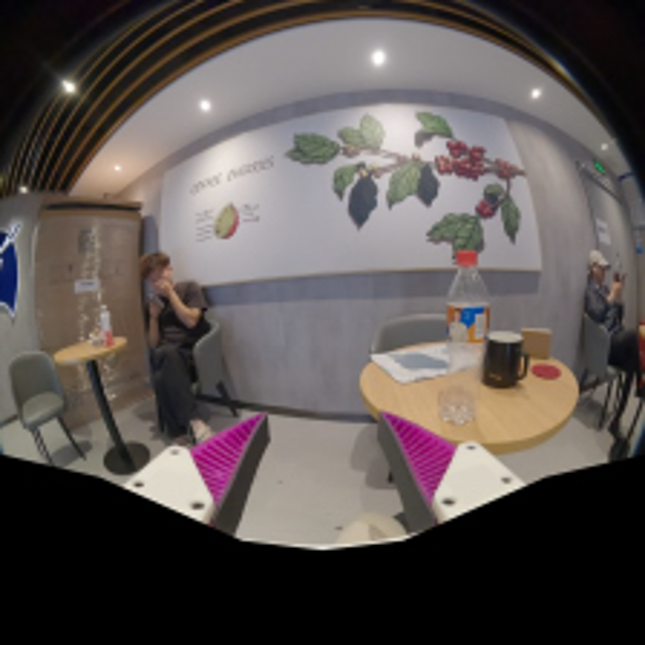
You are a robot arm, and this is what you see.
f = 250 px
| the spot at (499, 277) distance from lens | 128 cm |
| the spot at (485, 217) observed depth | 121 cm |
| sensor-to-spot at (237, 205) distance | 158 cm |
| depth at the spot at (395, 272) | 145 cm |
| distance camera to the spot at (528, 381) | 38 cm |
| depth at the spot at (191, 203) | 167 cm |
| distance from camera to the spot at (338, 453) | 133 cm |
